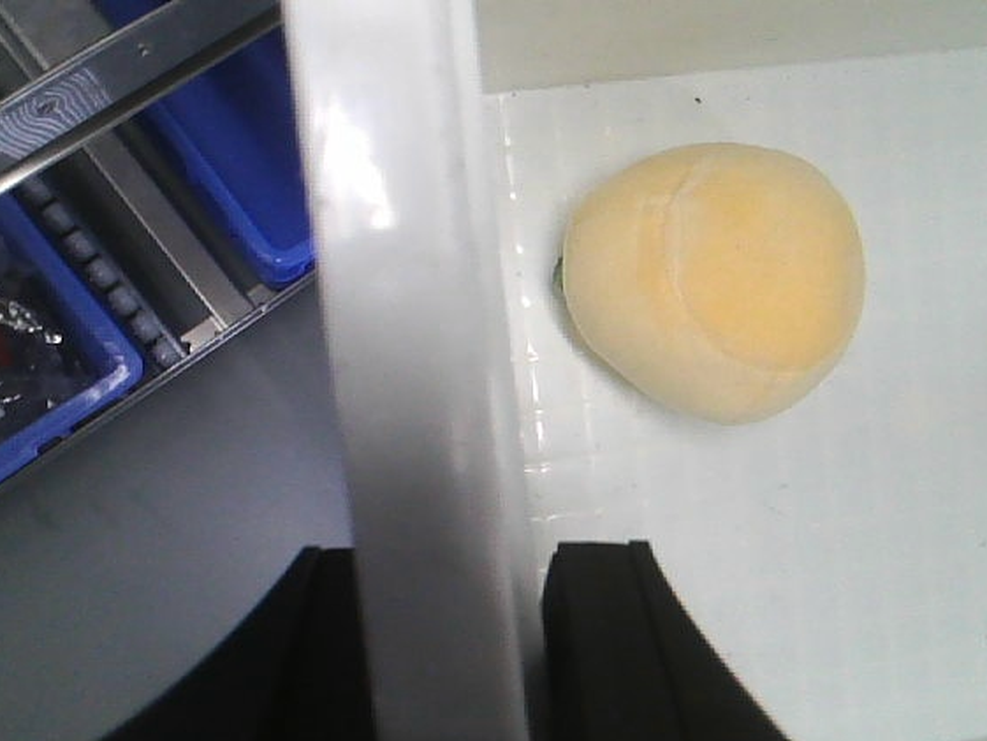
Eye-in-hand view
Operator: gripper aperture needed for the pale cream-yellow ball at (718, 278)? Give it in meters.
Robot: approx. 0.095 m
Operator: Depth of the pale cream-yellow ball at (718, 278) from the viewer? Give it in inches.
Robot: approx. 9.7 in
